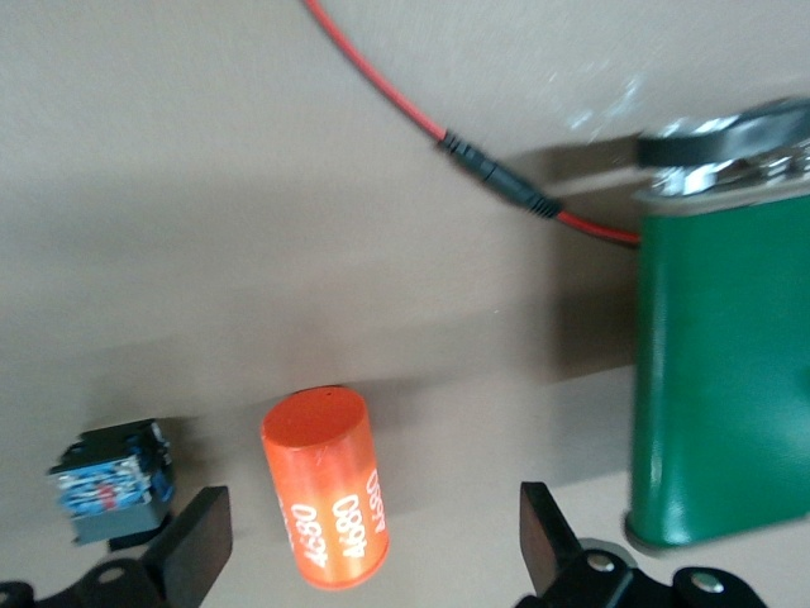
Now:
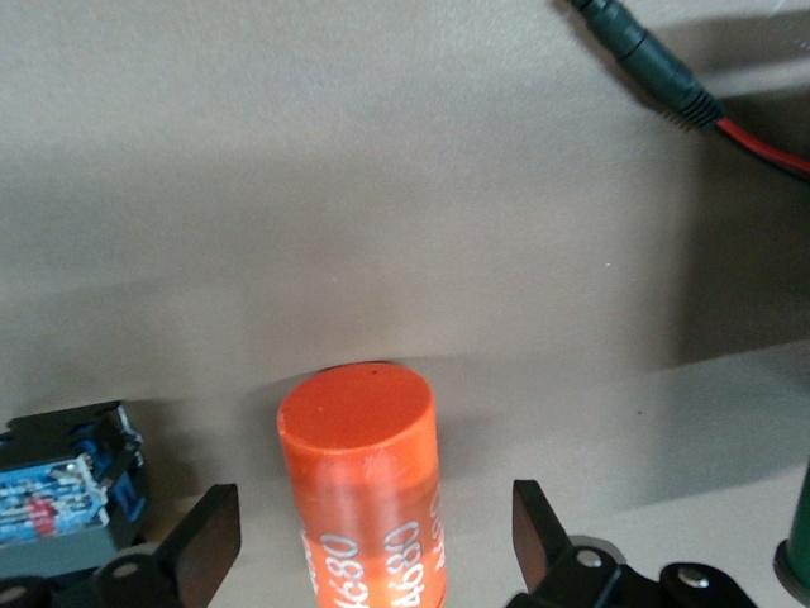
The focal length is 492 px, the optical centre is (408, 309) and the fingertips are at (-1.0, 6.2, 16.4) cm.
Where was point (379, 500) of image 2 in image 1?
[329, 481]
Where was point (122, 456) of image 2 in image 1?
[156, 457]
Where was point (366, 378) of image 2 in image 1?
[322, 398]
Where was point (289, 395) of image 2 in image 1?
[269, 412]
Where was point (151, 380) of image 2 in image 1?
[175, 404]
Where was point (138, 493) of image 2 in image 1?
[168, 483]
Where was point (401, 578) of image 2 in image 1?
[348, 535]
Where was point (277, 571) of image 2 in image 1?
[270, 541]
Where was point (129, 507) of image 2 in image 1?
[163, 492]
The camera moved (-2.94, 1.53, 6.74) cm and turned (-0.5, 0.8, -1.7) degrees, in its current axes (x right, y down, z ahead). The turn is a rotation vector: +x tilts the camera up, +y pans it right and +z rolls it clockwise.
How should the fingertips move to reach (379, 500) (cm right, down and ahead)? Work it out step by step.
Same point in image 1: (329, 481)
Lens distortion: small
Without the rotation = (329, 481) rotated by (0.5, -0.8, 1.7) degrees = (317, 474)
Parallax in x = 317 - 379 = -62 px
Pixels from centre = 317 - 408 = -91 px
Depth = (focal length * move right - pixels from centre * move ahead) / parallax = (492 * (-2.94) - (-91) * 6.74) / (-62) = (-1446.48 - (-613.34)) / (-62) = -833.14 / (-62) = 13.4 cm
Right of the camera = (x - centre x) * depth / focal length = (379 - 408) * 13.4 / 492 = -0.8 cm
Down from the camera = (y - centre y) * depth / focal length = (500 - 309) * 13.4 / 492 = 5.2 cm
From the fingertips = (right, down, depth) - fingertips = (-0.8, 5.2, 13.4) - (-1.0, 6.2, 16.4) = (0.2, -1.0, -3.0) cm
Between the fingers? maybe
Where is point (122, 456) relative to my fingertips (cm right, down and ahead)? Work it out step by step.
Same point in image 1: (156, 457)
Lens distortion: small
Without the rotation = (156, 457) rotated by (0.5, -0.8, 1.7) degrees = (144, 446)
Parallax in x = 144 - 122 = 22 px
Pixels from centre = 144 - 408 = -264 px
Depth = (focal length * move right - pixels from centre * move ahead) / parallax = (492 * (-2.94) - (-264) * 6.74) / 22 = (-1446.48 - (-1779.36)) / 22 = 332.88 / 22 = 15.1 cm
Right of the camera = (x - centre x) * depth / focal length = (122 - 408) * 15.1 / 492 = -8.8 cm
Down from the camera = (y - centre y) * depth / focal length = (456 - 309) * 15.1 / 492 = 4.5 cm
From the fingertips = (right, down, depth) - fingertips = (-8.8, 4.5, 15.1) - (-1.0, 6.2, 16.4) = (-7.8, -1.7, -1.3) cm
Between the fingers? no
